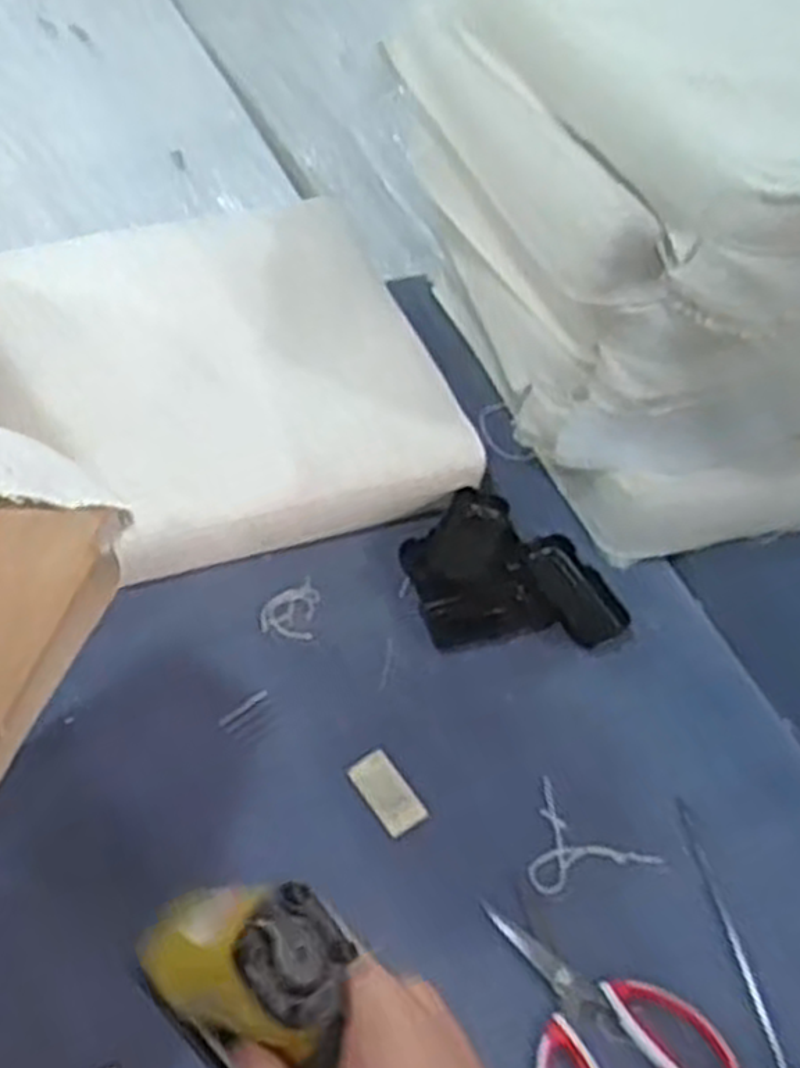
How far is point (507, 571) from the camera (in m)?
0.936
